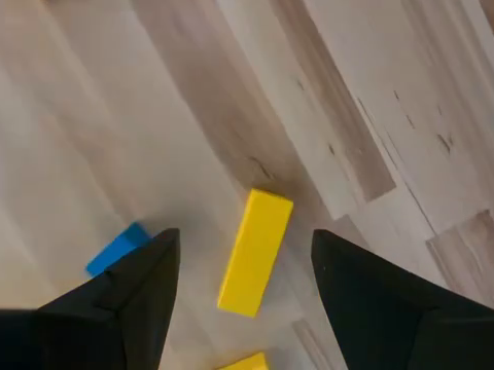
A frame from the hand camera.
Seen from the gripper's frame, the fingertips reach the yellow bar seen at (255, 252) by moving 9 millimeters right, 45 millimeters down and 71 millimeters forward.
